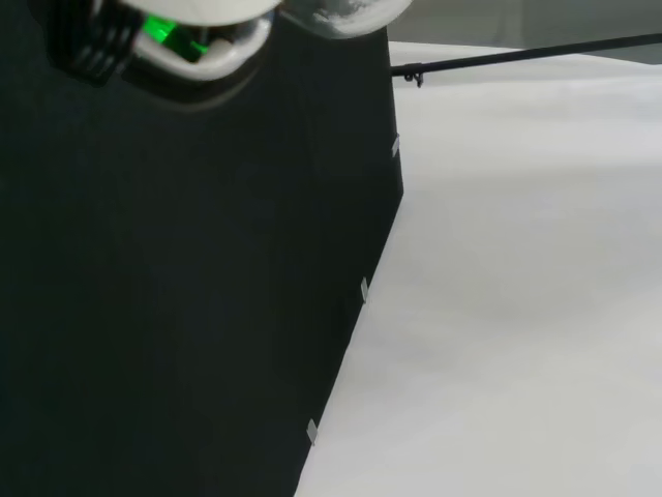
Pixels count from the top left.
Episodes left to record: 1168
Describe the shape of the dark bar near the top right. It is long, thin and straight, like a rod.
Is the spot near (517,311) less than 2000 millimeters from the camera? Yes.
What distance is the point at (414,221) from the camera at? 1117 millimeters.
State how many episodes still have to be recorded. There are 1168 episodes left to record.
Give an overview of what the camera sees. A large black panel fills the left side, with a plain white surface to the right of it. A thin dark bar crosses the upper right, and blurry white and clear parts with a bit of green hang in at the top.
which one is more distant the point at (582,201) or the point at (560,355) The point at (582,201).
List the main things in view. Black panel, white surface, dark bar, small pale tabs, blurry white and clear parts
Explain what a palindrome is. A palindrome is a word or phrase that reads the same forwards and backwards.
